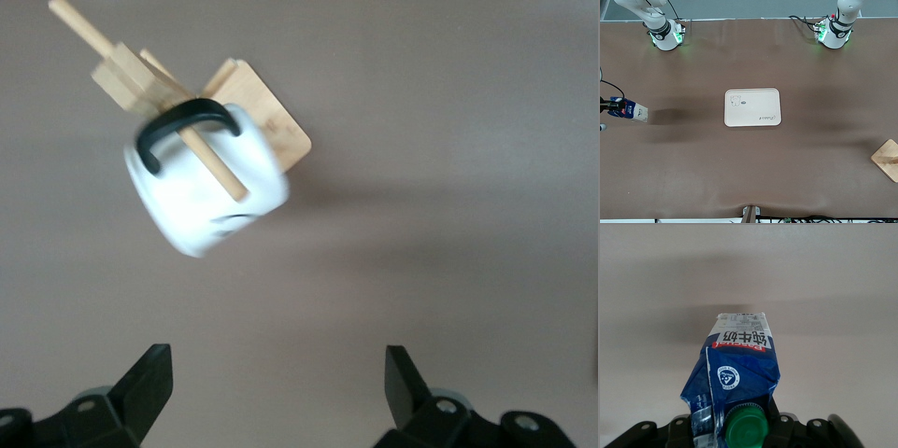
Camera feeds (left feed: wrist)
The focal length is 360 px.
**Question:** Is the spot at pixel (542, 208) nearer the camera than the black handle seen at (179, 124), or is it the reverse? Tell me briefly.
**Answer:** The black handle seen at (179, 124) is in front.

**Question:** Looking at this photo, is the cup seen at (206, 192) farther from the camera than the spot at pixel (156, 368)? Reply YES or NO.
**Answer:** YES

**Question:** Give me the depth of the spot at pixel (53, 171). Give it in inches. Tell me briefly.
**Answer:** 21.1 inches or so.

